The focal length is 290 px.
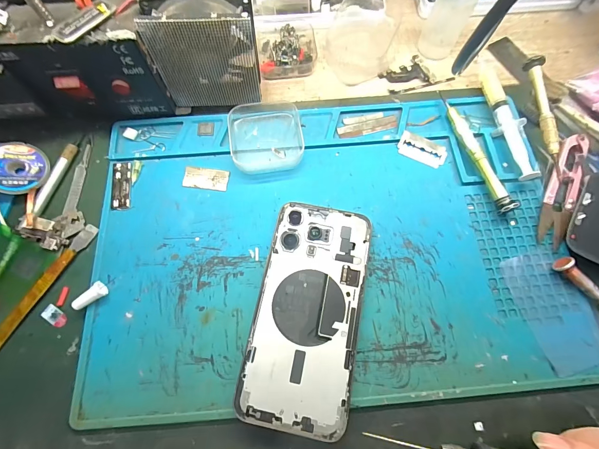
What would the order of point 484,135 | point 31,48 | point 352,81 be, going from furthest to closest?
point 352,81, point 484,135, point 31,48

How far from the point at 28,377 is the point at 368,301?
0.255 metres

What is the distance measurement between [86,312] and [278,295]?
0.145 meters

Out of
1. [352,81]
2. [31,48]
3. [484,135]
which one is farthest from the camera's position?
[352,81]

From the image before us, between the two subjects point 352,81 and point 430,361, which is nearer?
point 430,361

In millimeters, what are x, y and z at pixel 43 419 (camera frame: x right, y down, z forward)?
(-177, 135, 203)

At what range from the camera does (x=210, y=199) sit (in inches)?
9.92

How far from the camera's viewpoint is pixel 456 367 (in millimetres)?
209

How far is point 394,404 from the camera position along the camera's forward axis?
202 mm

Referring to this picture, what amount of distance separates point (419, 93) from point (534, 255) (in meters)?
0.180

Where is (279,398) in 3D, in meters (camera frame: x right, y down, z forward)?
(-0.013, 0.116, 0.196)

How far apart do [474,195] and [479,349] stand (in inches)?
4.85

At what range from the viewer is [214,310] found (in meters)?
0.223

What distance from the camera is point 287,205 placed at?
0.242m

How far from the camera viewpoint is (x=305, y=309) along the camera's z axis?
21.6 centimetres

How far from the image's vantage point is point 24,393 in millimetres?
209

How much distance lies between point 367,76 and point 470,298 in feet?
0.757

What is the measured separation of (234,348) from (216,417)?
0.044 m

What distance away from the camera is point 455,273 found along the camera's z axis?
231 mm

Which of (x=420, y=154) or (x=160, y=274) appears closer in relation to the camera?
(x=160, y=274)

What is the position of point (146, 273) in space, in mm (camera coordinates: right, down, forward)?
(-122, 38, 232)

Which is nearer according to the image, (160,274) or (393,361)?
(393,361)

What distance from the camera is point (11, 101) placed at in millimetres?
230
